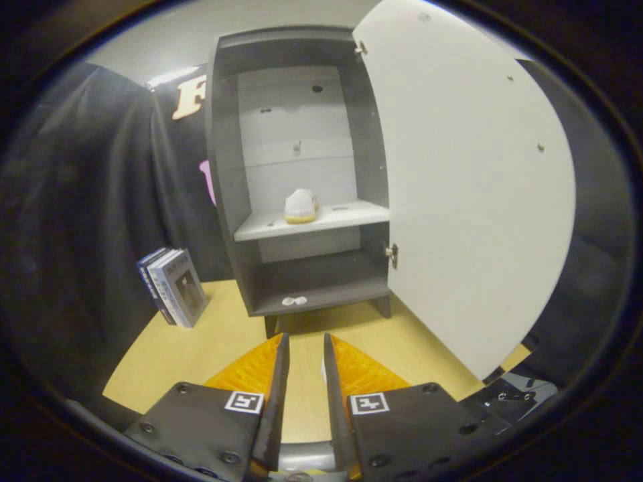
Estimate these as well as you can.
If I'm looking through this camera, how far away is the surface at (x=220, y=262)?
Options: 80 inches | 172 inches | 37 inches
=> 37 inches
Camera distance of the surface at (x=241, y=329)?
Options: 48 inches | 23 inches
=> 23 inches
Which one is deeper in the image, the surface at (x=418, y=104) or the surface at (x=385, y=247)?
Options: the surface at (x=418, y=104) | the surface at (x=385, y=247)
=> the surface at (x=385, y=247)
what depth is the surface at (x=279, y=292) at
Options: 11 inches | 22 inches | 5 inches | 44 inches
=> 22 inches
